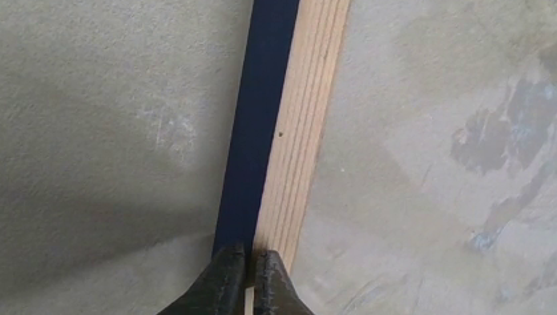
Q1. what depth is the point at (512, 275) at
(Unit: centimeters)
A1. 27.0 centimeters.

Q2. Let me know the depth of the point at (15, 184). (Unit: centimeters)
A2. 12.5 centimeters.

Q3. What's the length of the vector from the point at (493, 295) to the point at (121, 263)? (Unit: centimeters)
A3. 19.1 centimeters.

